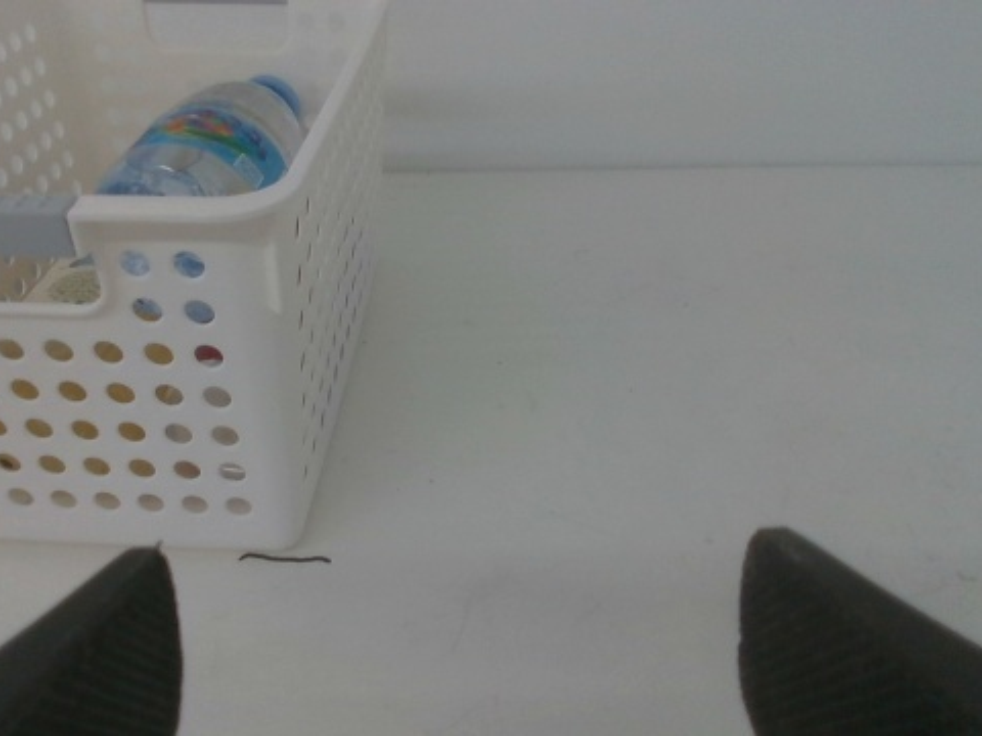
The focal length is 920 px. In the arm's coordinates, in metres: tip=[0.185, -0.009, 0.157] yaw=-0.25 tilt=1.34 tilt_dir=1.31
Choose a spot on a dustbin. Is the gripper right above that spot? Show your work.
Dustbin: pixel (269, 330)
Spot straight below the gripper: below the picture
Gap right in the picture ≈ -0.048 m
Gap up in the picture ≈ 0.143 m
Picture right, in the arm's axes = (cos(yaw), sin(yaw)) = (cos(-0.25), sin(-0.25)) = (0.969, -0.247)
Picture up, in the arm's axes = (-sin(yaw), cos(yaw)) = (0.247, 0.969)
Move = gap right * picture right + gap up * picture up = -0.048 * (0.969, -0.247) + 0.143 * (0.247, 0.969) = (-0.011, 0.150) m
Target = tip + move = (0.185, -0.009) + (-0.011, 0.150) = (0.174, 0.141) m
Length of the move = sqrt((-0.011)^2 + 0.150^2) = 0.150 m
Lined up (within 0.02 m)? 0.150 >= 0.02, so no
